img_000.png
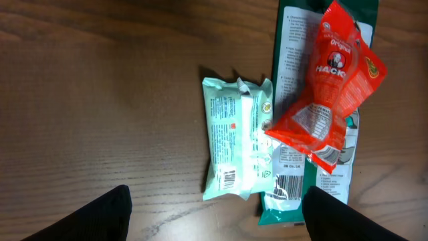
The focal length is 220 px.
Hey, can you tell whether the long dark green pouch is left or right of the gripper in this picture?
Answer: right
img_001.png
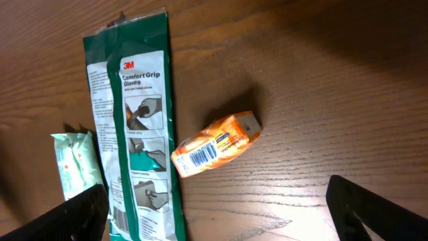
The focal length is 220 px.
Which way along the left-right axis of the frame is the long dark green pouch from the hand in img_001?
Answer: left
